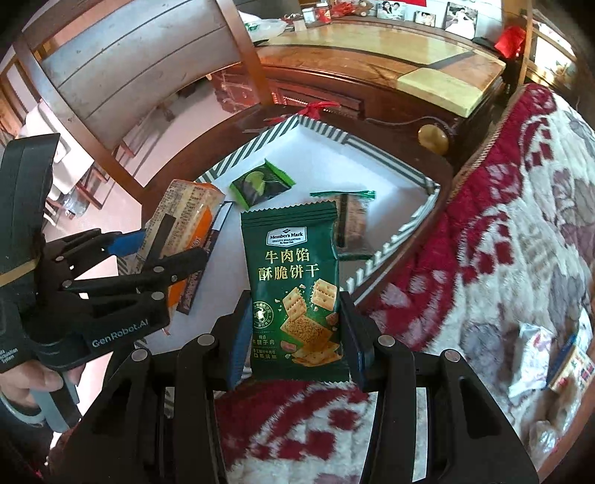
**Question:** Find a green biscuit bag and give the pixel. Write "missing" for anything that's not in the picture.
**Answer:** (294, 283)

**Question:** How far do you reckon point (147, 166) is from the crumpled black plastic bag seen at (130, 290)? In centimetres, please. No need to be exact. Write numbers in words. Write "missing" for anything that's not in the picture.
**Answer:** missing

